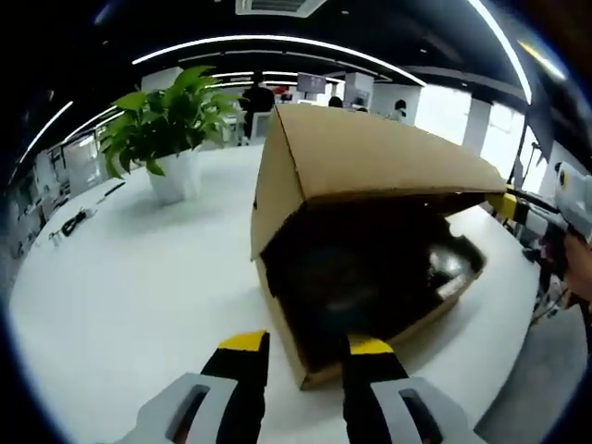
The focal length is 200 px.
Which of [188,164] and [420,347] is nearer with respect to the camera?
[420,347]

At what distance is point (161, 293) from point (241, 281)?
0.125 metres

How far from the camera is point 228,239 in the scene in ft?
1.052

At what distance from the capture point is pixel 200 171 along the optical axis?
0.579 metres

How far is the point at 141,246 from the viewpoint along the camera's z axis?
28.0cm

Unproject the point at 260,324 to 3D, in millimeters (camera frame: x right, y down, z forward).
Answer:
(-53, 96, 210)

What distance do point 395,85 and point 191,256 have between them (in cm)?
635.9

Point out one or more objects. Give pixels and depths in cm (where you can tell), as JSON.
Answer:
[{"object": "potted green plant", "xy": [171, 139], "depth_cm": 29.9}, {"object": "cable", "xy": [69, 222]}, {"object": "brown cardboard shoe box", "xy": [314, 361], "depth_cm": 11.0}, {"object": "white table", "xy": [120, 277]}]

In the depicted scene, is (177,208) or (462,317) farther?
(177,208)

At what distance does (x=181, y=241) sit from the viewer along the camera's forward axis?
30.4 cm

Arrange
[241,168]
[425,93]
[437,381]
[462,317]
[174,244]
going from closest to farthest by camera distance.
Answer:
[437,381], [462,317], [174,244], [241,168], [425,93]

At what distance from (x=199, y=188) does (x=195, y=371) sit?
1.493ft

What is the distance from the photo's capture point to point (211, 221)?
0.356 meters

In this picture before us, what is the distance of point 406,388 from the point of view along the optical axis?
0.167ft

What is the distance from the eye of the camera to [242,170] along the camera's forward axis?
58.6 cm

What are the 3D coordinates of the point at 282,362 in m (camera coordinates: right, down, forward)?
(-0.024, 0.126, 0.177)

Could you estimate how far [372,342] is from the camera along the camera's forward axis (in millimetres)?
90

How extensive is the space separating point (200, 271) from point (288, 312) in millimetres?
188
